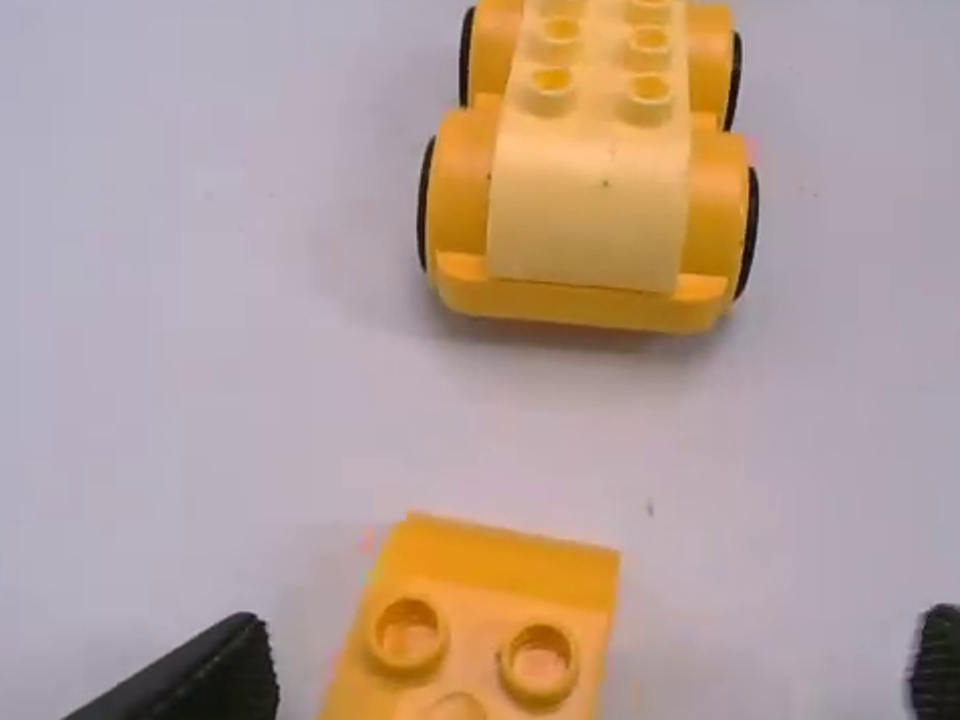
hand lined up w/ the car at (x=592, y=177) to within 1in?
No

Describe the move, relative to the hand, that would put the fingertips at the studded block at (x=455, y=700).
Left 0.6in / down 0.1in / back 0.2in

